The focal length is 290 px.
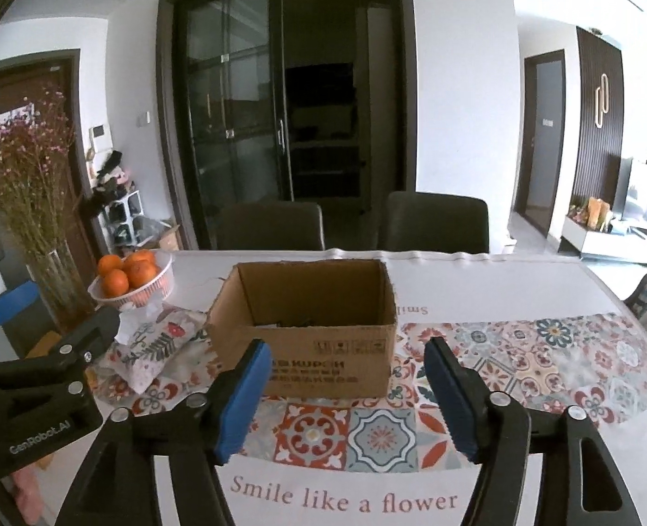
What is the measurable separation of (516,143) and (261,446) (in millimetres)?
1725

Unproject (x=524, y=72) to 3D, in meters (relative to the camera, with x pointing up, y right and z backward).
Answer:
(2.399, 2.408, -2.274)

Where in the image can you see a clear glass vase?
(62, 284)

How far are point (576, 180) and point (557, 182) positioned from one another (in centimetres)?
30.9

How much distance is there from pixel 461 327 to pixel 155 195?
6.595 feet

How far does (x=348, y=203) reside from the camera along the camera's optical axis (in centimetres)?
182.5

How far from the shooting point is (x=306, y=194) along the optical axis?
183.6 centimetres

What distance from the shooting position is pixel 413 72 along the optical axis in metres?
1.156

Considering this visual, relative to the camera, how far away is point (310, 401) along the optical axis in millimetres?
382

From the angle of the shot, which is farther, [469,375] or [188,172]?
[188,172]

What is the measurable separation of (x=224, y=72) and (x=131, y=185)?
101.4 centimetres

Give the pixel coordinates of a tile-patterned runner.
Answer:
[541, 358]

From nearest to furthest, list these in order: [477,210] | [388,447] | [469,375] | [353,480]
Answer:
1. [469,375]
2. [353,480]
3. [388,447]
4. [477,210]

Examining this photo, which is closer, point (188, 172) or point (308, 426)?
point (308, 426)

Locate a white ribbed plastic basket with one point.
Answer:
(152,287)

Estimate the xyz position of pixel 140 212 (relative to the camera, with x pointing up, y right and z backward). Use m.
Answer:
(0.372, -1.342, -1.757)

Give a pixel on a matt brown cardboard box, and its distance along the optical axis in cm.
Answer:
(305, 348), 32.5 cm

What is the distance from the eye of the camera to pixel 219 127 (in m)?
1.567

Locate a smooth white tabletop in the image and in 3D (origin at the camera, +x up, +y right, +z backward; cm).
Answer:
(495, 284), at (-4.9, 40.9, -59.2)

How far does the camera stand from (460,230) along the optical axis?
85.9 centimetres

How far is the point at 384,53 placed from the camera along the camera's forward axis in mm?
1302

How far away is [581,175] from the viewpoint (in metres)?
1.736
